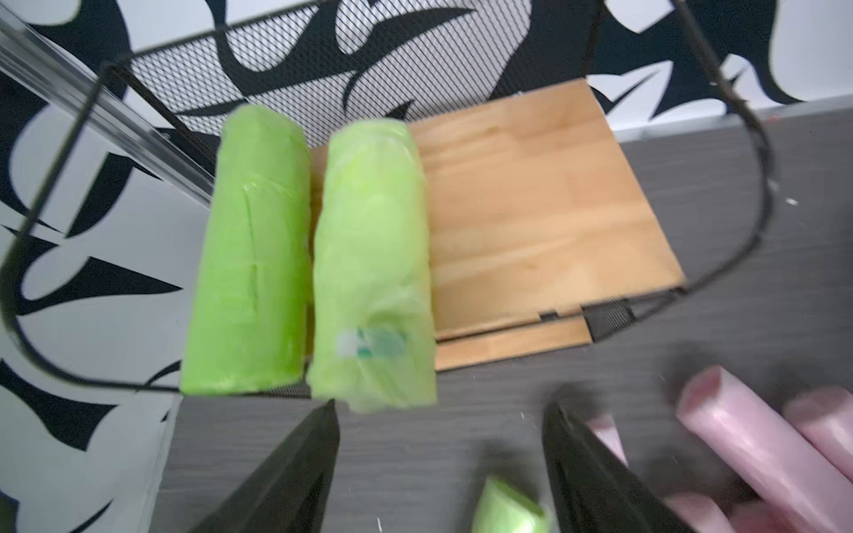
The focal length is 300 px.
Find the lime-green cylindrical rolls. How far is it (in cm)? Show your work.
Location: (249, 258)
Endpoints: (238, 392), (284, 115)
Size in pixels = √((284 − 238)² + (392 − 115)²) = 281 px
True size ≈ 14.9 cm
Depth = focal length × true size ÷ size in pixels = 300 × 14.9 ÷ 281 = 15.9 cm
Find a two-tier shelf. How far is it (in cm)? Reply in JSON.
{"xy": [531, 208], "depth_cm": 18.3}
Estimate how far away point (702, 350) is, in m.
0.286
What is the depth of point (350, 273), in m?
0.133
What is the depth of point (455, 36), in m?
0.306
